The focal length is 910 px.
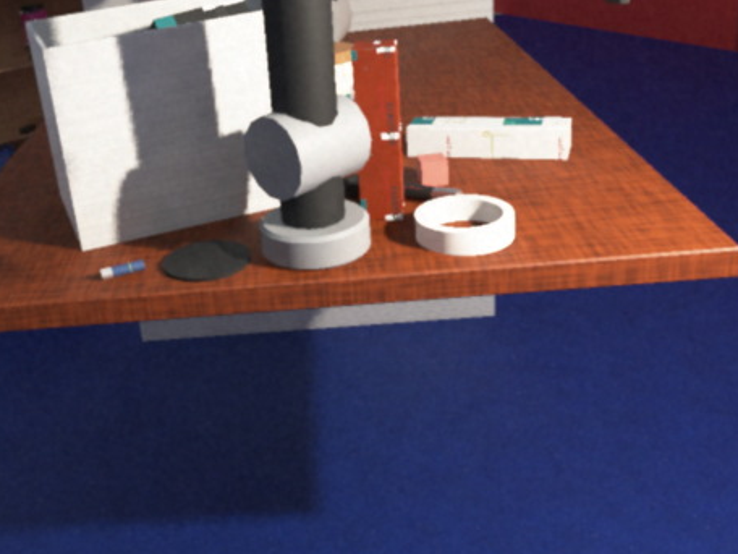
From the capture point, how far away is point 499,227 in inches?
34.76

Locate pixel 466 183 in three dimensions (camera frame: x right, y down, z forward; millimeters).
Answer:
(109, -106, 1053)

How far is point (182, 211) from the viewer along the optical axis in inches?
38.45

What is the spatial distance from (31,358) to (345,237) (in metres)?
1.493

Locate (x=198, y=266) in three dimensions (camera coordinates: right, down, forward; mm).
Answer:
(-168, -10, 885)

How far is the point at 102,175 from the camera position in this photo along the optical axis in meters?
0.922

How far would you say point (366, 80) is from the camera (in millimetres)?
905

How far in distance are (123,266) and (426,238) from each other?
0.983ft

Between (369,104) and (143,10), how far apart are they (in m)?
0.344

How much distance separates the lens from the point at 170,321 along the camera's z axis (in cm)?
214.6

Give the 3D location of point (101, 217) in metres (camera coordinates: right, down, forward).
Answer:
(-0.285, -0.062, 0.939)

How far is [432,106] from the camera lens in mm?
1341

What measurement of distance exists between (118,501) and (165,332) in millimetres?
587

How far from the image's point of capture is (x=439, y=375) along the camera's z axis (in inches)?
78.05

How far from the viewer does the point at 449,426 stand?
1818mm

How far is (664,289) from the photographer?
2.279 meters
